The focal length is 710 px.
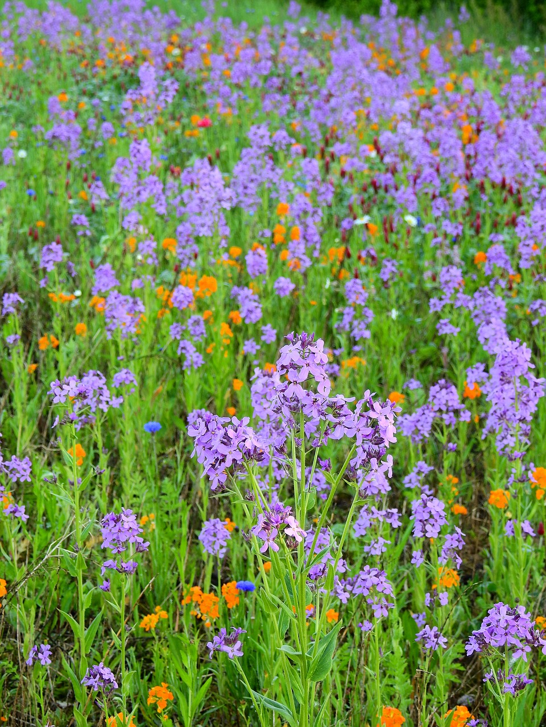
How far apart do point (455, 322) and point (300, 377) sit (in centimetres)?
239

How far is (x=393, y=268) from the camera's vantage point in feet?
12.3

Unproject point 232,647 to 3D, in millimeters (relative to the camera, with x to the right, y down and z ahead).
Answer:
(-86, 614, 1523)

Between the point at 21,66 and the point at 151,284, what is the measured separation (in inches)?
230

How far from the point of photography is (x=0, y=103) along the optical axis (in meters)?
6.91

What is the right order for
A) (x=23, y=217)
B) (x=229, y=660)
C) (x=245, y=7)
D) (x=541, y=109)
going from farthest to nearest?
(x=245, y=7)
(x=541, y=109)
(x=23, y=217)
(x=229, y=660)

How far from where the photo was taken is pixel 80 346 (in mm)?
3324

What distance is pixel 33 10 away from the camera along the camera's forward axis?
33.6 feet

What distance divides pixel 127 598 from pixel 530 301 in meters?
2.56

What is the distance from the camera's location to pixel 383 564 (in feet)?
6.69

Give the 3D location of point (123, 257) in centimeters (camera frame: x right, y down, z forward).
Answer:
(-85, -60, 399)

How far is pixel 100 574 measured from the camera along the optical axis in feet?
6.39

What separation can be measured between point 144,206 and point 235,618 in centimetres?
255

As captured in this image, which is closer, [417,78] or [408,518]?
[408,518]

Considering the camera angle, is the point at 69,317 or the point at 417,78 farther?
the point at 417,78

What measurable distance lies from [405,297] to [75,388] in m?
2.42

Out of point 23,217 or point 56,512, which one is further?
point 23,217

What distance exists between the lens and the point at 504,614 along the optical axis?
4.56 ft

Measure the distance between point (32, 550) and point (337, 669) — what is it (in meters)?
1.18

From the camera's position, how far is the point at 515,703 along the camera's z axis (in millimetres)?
1510

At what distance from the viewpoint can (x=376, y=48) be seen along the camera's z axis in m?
10.7

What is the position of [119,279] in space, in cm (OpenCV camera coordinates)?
(-84, -46, 388)

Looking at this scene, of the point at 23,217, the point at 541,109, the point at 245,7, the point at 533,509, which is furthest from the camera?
the point at 245,7
